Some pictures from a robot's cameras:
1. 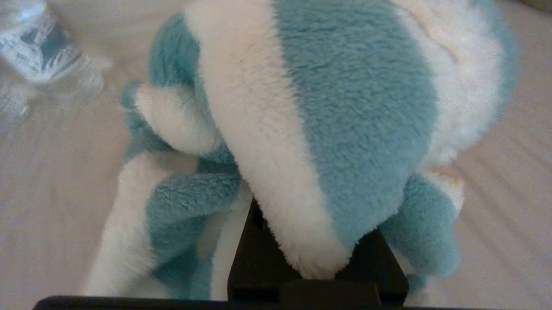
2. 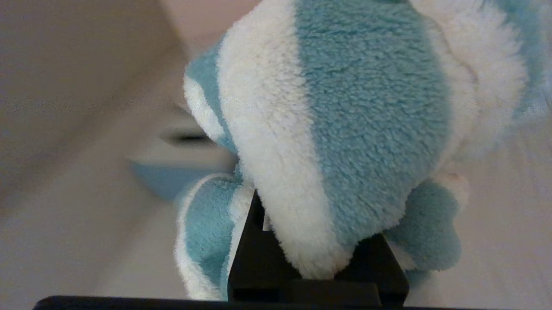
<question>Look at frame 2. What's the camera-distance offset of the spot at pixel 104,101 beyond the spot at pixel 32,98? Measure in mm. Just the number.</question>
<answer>73</answer>
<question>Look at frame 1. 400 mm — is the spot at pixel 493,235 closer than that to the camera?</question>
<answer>yes</answer>
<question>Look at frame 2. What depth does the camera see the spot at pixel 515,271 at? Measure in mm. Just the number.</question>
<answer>243</answer>
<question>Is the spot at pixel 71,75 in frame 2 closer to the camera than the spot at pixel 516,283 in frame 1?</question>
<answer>no</answer>
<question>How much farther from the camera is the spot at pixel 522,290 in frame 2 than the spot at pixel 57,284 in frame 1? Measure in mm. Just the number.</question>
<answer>45</answer>
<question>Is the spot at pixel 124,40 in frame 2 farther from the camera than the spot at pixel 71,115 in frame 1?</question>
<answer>yes</answer>
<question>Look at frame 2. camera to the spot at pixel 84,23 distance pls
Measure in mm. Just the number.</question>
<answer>350</answer>
